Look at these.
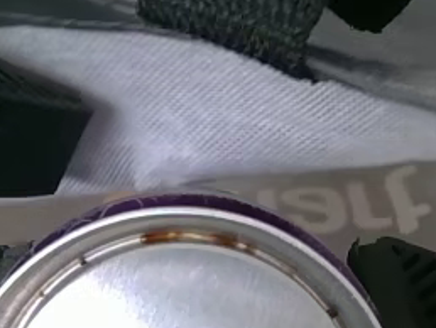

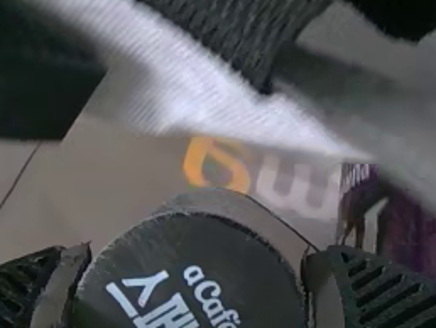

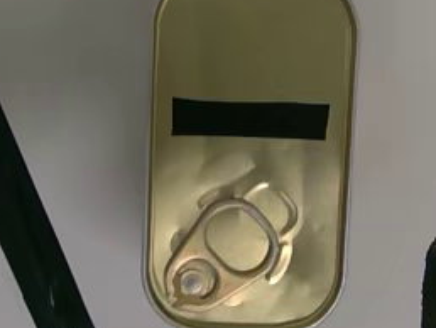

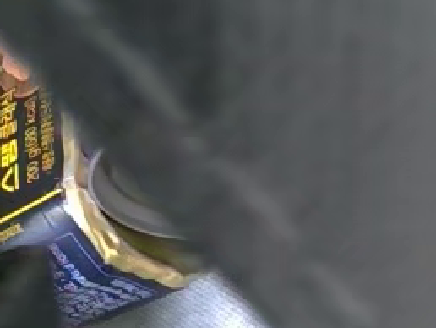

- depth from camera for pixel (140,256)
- About 151 millimetres.
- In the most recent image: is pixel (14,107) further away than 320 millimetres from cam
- No.
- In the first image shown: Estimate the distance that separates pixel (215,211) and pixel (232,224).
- About 3 millimetres.
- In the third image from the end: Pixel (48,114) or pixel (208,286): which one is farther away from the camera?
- Pixel (48,114).
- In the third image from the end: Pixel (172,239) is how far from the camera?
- About 102 millimetres.
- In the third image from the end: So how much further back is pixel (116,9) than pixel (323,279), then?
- About 43 millimetres.
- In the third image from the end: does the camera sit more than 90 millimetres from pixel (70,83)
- Yes.
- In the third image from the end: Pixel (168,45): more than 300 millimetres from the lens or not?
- No.
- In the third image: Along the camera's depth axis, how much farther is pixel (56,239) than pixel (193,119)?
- About 42 millimetres.
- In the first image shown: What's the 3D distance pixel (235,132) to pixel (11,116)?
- About 48 millimetres.
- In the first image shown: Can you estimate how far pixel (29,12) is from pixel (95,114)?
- About 26 millimetres.
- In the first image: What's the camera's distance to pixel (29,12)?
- About 142 millimetres.
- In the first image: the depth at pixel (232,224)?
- About 84 millimetres.
